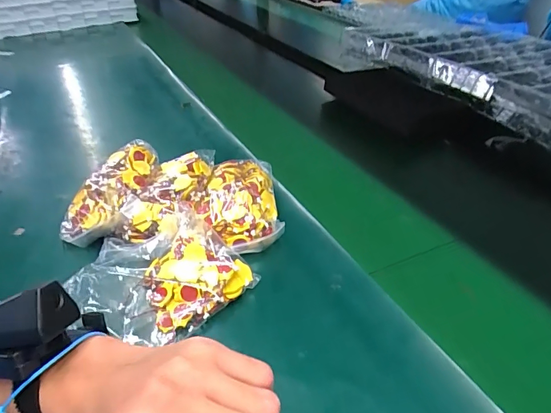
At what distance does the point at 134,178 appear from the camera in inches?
17.50

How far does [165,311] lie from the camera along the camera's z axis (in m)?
0.361

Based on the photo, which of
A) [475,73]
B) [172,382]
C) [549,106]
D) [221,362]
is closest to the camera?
[172,382]

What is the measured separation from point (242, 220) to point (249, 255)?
0.119 ft

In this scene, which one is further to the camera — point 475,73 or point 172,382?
point 475,73

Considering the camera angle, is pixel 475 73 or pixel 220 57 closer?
pixel 475 73

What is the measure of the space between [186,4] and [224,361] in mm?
1492

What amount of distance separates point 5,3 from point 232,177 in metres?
1.060

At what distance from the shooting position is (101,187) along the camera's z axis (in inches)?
17.31

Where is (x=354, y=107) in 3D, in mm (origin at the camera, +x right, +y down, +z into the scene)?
(130, -165, 708)

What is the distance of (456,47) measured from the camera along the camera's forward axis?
0.774 m

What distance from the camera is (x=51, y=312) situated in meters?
0.228

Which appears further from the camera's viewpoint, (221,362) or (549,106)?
(549,106)

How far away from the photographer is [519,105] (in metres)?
0.609

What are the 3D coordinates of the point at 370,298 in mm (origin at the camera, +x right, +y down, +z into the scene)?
(84, 81, 376)

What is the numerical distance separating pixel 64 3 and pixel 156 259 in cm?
105.1

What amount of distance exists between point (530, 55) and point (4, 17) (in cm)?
124.4

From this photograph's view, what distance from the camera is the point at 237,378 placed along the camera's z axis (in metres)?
0.212

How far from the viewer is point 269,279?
0.403 meters

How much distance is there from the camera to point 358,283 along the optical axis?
15.29 inches

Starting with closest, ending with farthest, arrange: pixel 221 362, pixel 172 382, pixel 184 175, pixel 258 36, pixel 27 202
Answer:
pixel 172 382 → pixel 221 362 → pixel 184 175 → pixel 27 202 → pixel 258 36

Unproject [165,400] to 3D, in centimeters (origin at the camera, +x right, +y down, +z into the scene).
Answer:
(-4.9, 8.6, 18.2)

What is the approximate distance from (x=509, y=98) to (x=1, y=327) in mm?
668
